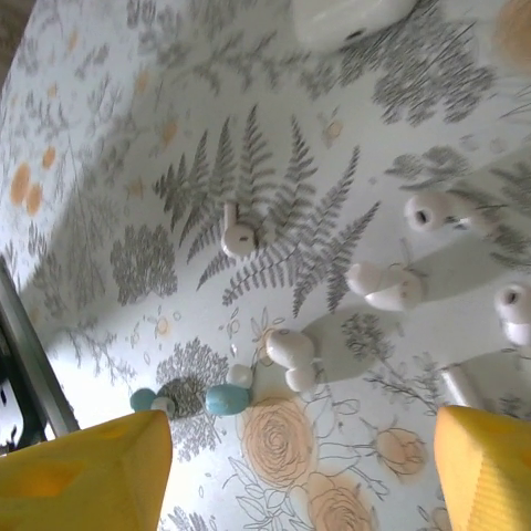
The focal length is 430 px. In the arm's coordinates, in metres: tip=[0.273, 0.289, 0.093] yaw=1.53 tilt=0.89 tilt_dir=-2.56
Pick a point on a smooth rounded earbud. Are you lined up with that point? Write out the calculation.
Smooth rounded earbud: at (391, 290)
Going straight down, the gripper lands at: (426, 405)
Gap right in the image: about -0.005 m
Gap up in the image: about 0.040 m
Image right, in the arm's axes = (cos(yaw), sin(yaw)) = (cos(1.53), sin(1.53)) = (0.041, 0.999)
Image up, in the arm's axes = (-sin(yaw), cos(yaw)) = (-0.999, 0.041)
Move = gap right * image right + gap up * image up = -0.005 * (0.041, 0.999) + 0.040 * (-0.999, 0.041) = (-0.040, -0.003) m
Goal = tip + move = (0.273, 0.289) + (-0.040, -0.003) = (0.233, 0.286) m
Length of the move = sqrt((-0.040)^2 + (-0.003)^2) = 0.040 m
Lined up (within 0.02 m)? 0.040 >= 0.02, so no
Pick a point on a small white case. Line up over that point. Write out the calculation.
Small white case: at (328, 24)
Going straight down, the gripper lands at: (426, 405)
Gap right in the image: about -0.020 m
Gap up in the image: about 0.157 m
Image right, in the arm's axes = (cos(yaw), sin(yaw)) = (cos(1.53), sin(1.53)) = (0.041, 0.999)
Image up, in the arm's axes = (-sin(yaw), cos(yaw)) = (-0.999, 0.041)
Move = gap right * image right + gap up * image up = -0.020 * (0.041, 0.999) + 0.157 * (-0.999, 0.041) = (-0.158, -0.014) m
Goal = tip + move = (0.273, 0.289) + (-0.158, -0.014) = (0.115, 0.275) m
Length of the move = sqrt((-0.158)^2 + (-0.014)^2) = 0.159 m
Lined up before the move (within 0.02 m)? 0.159 >= 0.02, so no
